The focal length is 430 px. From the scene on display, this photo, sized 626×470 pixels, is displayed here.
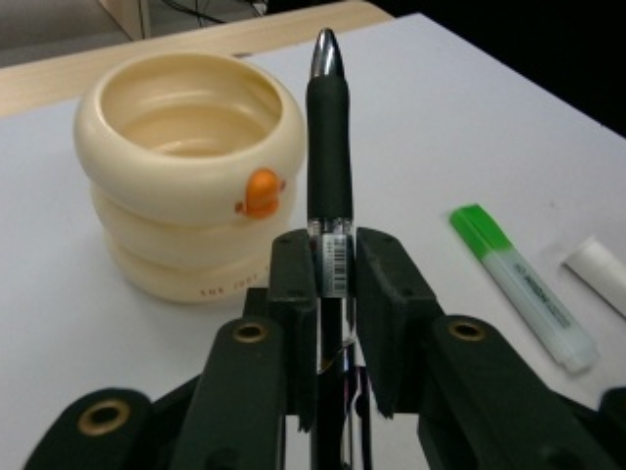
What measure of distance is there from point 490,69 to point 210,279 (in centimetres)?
40.9

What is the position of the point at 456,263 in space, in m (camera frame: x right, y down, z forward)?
(0.095, 0.019, 0.285)

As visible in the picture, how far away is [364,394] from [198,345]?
151 millimetres

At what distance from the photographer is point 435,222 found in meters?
0.30

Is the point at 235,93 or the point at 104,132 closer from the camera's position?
the point at 104,132

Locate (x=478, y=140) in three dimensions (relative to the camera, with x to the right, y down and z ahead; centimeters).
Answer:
(14.5, -8.4, 37.9)

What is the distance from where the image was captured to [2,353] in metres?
0.20

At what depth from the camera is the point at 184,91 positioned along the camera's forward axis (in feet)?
0.71

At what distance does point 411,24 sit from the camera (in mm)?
506

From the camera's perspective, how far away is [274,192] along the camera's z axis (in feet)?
0.57

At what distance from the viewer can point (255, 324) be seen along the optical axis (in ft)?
0.23

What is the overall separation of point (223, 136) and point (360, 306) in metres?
0.17

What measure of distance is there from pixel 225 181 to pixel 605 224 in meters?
0.31

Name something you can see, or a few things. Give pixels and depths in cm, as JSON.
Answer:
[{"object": "pen", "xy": [329, 147], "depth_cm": 9.2}, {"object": "holder", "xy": [190, 167], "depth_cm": 15.9}]

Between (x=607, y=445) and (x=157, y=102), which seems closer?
(x=607, y=445)

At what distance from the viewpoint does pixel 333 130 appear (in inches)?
3.64

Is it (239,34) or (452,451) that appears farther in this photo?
(239,34)

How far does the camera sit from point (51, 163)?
276 millimetres
